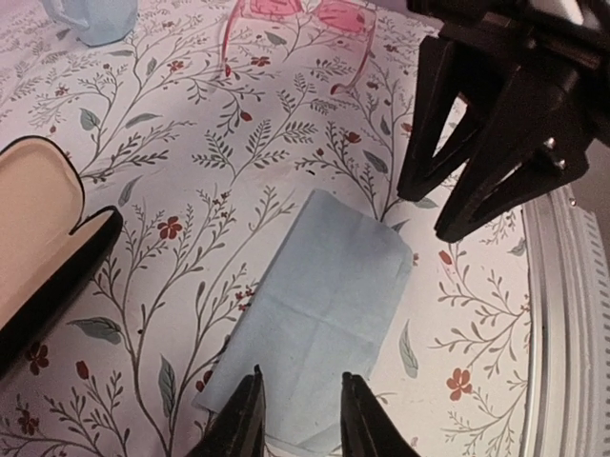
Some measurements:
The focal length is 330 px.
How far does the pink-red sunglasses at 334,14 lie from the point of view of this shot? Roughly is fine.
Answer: 35 cm
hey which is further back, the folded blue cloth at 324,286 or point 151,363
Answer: the folded blue cloth at 324,286
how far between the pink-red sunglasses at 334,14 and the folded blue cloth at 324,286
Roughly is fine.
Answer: 35 cm
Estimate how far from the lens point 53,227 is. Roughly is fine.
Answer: 14 cm
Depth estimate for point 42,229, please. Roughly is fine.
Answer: 14 cm
